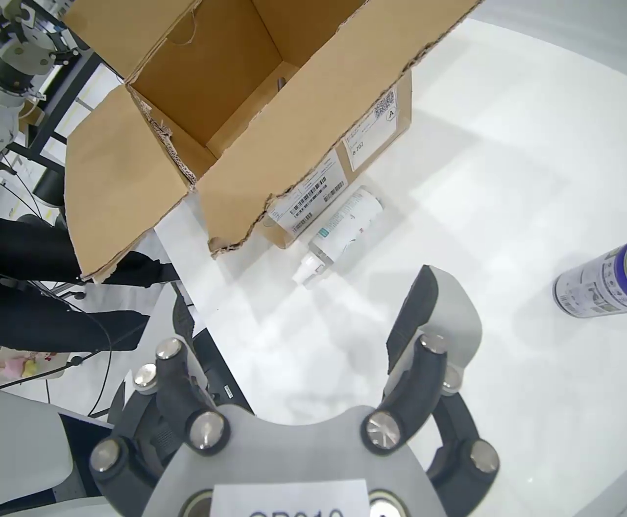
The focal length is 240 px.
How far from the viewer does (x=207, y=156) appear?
15.21 inches

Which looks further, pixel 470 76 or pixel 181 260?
pixel 181 260

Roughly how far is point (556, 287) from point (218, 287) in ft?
1.31

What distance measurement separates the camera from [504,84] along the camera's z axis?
261 millimetres

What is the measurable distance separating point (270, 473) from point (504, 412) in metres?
0.25

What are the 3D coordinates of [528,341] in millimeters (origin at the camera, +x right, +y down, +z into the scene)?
(203, 73, 205)

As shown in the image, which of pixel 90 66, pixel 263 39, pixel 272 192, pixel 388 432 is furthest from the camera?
pixel 90 66

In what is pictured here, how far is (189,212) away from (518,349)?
1.644 ft

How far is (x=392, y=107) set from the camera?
10.00 inches

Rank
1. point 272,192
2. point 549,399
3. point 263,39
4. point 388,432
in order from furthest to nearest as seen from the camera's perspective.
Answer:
point 263,39 → point 549,399 → point 272,192 → point 388,432

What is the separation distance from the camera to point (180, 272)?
410 millimetres

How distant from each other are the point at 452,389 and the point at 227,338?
12.41 inches

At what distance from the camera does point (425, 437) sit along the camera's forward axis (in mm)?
222

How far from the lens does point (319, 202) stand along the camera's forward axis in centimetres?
29.9

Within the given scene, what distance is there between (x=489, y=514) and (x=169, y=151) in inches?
17.42

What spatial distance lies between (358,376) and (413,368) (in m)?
0.21

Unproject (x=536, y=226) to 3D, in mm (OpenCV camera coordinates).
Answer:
(230, -35, 221)

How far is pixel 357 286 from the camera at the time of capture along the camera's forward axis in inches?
11.08

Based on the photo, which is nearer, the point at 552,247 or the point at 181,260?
the point at 552,247

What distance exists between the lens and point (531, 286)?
8.39 inches

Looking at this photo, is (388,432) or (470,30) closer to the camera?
(388,432)

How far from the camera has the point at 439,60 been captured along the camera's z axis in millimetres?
303

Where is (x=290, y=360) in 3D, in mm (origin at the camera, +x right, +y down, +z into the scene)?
(-19, 123, 294)
